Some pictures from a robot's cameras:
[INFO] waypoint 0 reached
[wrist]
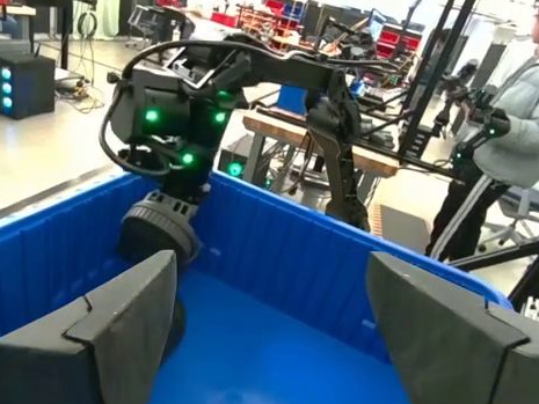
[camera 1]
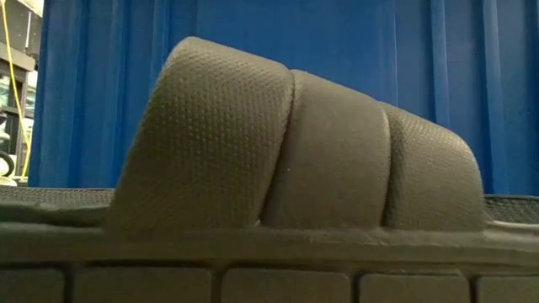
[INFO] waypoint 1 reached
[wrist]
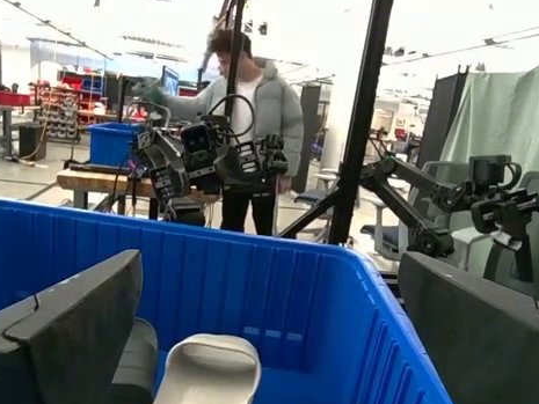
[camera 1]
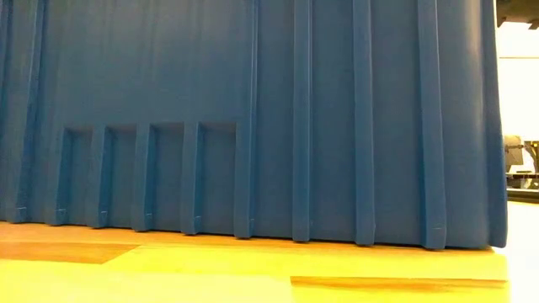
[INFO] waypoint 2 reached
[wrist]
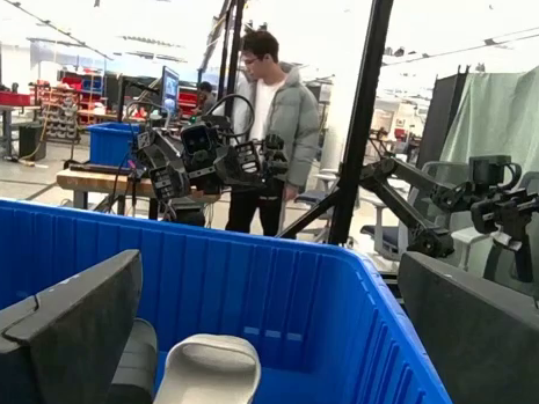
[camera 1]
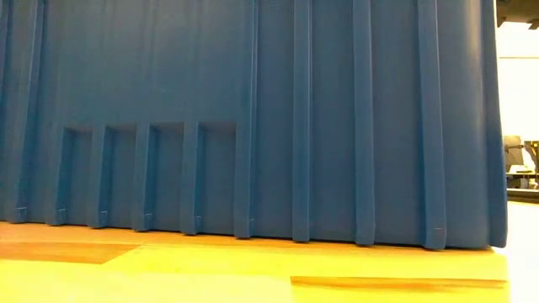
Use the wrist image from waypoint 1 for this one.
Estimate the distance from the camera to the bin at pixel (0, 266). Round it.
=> 22 inches
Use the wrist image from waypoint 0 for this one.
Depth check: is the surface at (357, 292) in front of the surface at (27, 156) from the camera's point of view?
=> Yes
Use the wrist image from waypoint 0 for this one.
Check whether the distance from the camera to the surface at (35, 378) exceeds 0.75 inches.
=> Yes
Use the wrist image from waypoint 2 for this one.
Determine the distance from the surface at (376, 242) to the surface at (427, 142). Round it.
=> 47 inches
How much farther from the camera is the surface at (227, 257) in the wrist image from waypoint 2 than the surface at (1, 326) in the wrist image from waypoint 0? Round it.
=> 5 inches
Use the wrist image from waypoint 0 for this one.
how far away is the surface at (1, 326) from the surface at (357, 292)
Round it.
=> 19 inches
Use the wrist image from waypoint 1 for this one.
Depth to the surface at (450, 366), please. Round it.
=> 3 inches
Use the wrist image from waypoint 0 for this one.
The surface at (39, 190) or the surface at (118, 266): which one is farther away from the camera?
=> The surface at (39, 190)
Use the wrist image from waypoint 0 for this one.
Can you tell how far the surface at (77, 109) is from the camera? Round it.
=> 143 inches
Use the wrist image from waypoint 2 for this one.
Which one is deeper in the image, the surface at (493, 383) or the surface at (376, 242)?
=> The surface at (376, 242)
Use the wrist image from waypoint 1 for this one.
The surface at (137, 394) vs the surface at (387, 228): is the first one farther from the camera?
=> No
